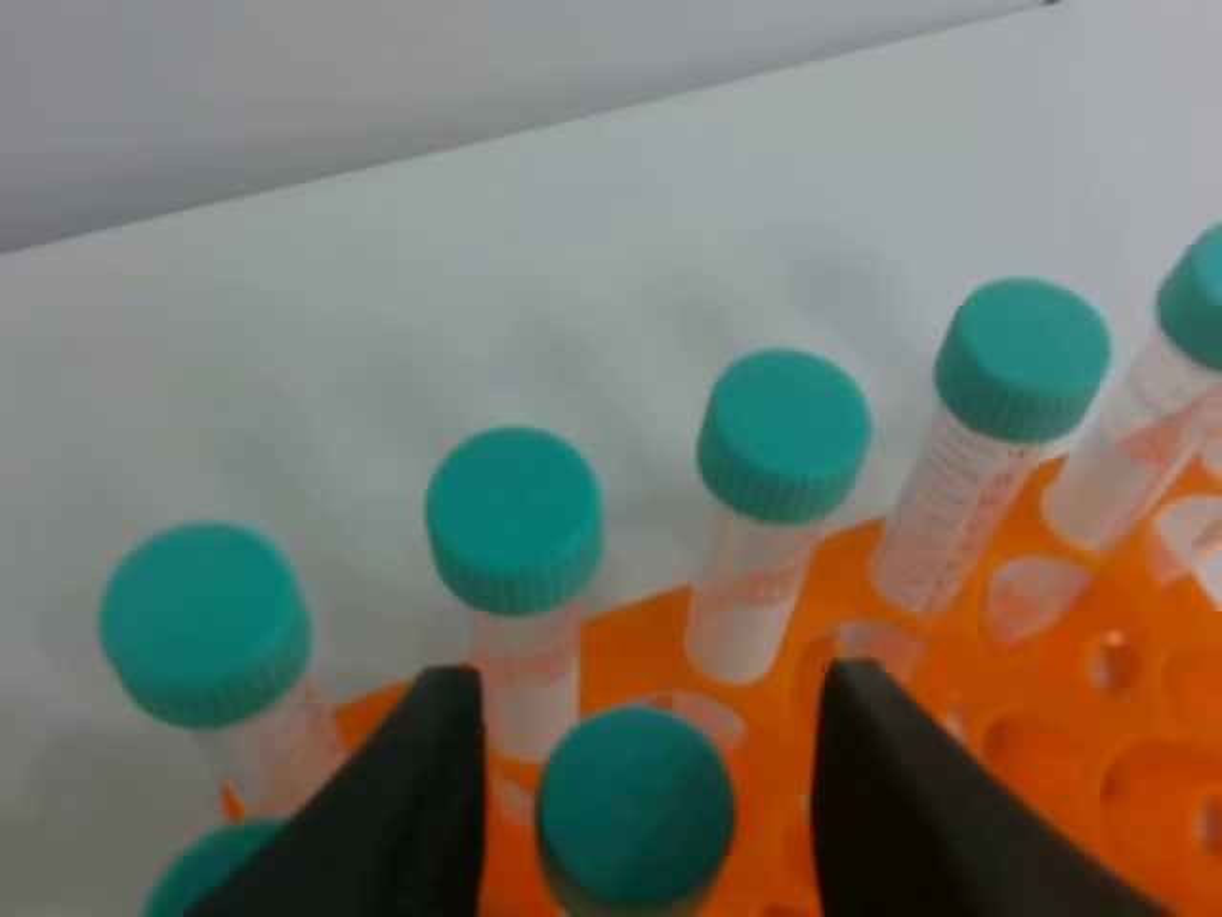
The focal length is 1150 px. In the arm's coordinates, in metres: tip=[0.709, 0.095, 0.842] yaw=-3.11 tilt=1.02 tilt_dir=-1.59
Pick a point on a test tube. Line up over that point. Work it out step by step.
Test tube: at (636, 826)
Spot straight below the gripper: (653, 748)
Offset right in the picture ≈ -0.003 m
Offset up in the picture ≈ -0.012 m
Picture right, in the arm's axes = (cos(yaw), sin(yaw)) = (cos(-3.11), sin(-3.11)) = (-1.000, -0.032)
Picture up, in the arm's axes = (-sin(yaw), cos(yaw)) = (0.032, -1.000)
Move = offset right × picture right + offset up × picture up = -0.003 × (-1.000, -0.032) + (-0.012) × (0.032, -1.000) = (0.003, 0.012) m
Target = tip + move = (0.709, 0.095) + (0.003, 0.012) = (0.712, 0.107) m
Length of the move = √(0.003² + 0.012²) = 0.012 m
Lined up already (within 0.02 m)? 0.012 < 0.02, so yes
